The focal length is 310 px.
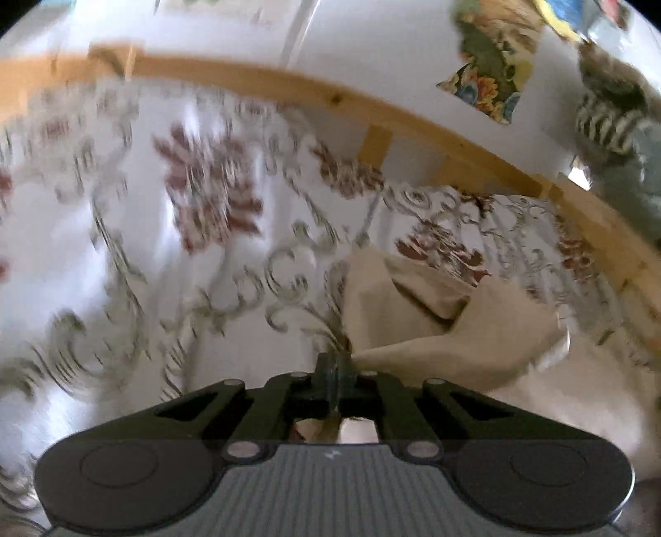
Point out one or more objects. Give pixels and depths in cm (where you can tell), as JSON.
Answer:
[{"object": "beige garment", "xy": [434, 330]}, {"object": "white floral bedspread", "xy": [206, 198], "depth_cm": 26.4}, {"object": "wooden bed rail", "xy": [330, 96], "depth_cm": 46.3}]

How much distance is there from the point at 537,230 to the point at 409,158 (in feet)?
1.007

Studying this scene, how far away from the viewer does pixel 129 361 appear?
0.147 meters

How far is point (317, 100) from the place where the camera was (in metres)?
0.463

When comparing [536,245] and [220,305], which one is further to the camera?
[536,245]

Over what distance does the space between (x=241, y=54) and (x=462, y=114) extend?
0.486 m

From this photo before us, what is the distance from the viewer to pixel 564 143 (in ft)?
2.113

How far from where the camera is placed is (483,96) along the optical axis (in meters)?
0.552

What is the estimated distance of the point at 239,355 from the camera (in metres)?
0.209

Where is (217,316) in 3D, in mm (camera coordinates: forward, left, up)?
(226, 89, -23)

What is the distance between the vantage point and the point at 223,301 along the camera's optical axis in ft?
0.785

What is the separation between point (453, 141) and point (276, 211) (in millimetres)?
438

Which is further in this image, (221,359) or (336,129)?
(336,129)

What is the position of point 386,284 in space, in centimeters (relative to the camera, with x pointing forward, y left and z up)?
(30.6, -5.4, 0.2)

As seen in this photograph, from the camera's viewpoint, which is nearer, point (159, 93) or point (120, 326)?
point (120, 326)

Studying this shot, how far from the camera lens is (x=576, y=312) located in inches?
16.63

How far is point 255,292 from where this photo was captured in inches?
10.40

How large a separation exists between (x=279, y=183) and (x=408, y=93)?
0.377 metres
